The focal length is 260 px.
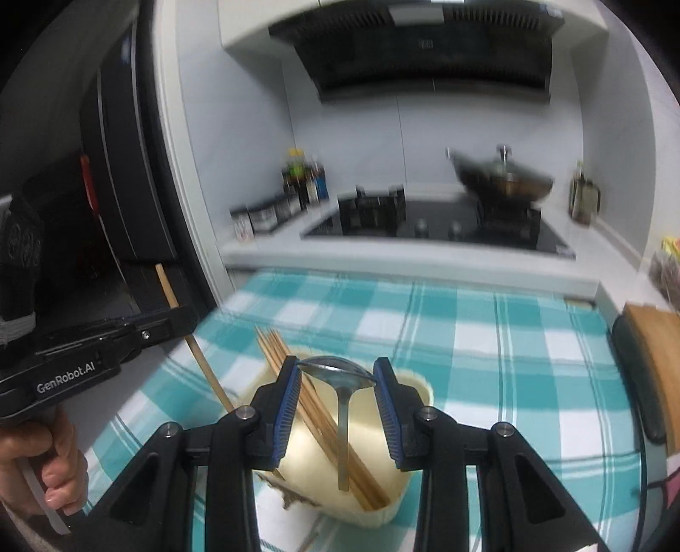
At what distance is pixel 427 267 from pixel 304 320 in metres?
0.271

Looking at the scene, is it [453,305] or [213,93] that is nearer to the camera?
[453,305]

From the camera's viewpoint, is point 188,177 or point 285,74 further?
point 285,74

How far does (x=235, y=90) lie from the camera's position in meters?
0.649

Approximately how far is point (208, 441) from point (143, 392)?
0.465 metres

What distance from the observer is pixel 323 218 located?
0.854 m

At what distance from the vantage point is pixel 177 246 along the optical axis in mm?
701

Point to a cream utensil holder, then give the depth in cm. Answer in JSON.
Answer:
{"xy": [375, 444], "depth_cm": 26.6}

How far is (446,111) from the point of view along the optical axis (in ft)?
2.406

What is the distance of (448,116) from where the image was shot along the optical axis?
74.2cm

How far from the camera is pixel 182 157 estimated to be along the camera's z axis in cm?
55.0

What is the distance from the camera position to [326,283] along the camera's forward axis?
592 millimetres

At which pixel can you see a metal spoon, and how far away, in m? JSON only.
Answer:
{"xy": [340, 374], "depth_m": 0.114}

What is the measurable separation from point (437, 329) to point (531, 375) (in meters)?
0.183

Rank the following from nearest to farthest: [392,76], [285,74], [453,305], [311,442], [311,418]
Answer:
1. [311,418]
2. [311,442]
3. [453,305]
4. [392,76]
5. [285,74]

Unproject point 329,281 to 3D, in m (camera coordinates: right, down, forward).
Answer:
(-0.015, -0.029, 0.597)

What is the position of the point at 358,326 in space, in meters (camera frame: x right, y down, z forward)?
(0.040, 0.057, 0.461)

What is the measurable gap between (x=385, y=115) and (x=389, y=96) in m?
0.084

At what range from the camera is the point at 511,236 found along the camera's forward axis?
0.551 metres
